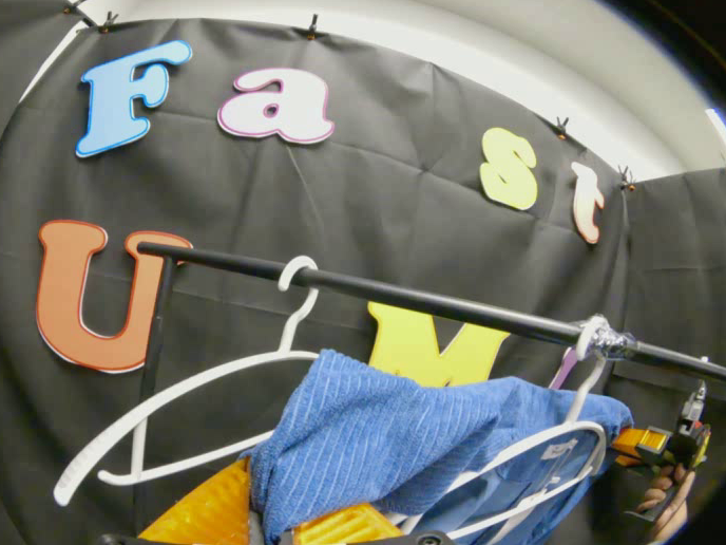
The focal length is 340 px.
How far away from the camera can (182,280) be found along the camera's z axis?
0.493 metres

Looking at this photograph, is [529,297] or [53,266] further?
[529,297]

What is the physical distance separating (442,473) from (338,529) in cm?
5.8

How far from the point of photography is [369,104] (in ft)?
2.136

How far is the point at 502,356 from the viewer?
69.8cm

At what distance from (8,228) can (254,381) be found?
1.929 ft

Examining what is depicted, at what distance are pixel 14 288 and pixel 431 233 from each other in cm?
82.1

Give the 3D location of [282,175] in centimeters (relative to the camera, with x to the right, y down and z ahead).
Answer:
(-13.6, -20.0, 57.4)

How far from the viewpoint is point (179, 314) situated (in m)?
0.489

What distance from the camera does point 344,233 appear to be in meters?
0.602

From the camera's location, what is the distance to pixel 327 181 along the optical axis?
60.1cm

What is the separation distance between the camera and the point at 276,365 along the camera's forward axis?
53.4 centimetres

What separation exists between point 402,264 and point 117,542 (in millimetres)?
622

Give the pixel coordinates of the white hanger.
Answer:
[189,417]

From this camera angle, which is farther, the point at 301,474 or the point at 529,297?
the point at 529,297

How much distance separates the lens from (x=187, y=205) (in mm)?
518

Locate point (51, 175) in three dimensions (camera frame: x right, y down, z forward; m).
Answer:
(-0.557, -0.239, 0.407)

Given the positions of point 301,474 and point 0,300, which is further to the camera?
point 0,300
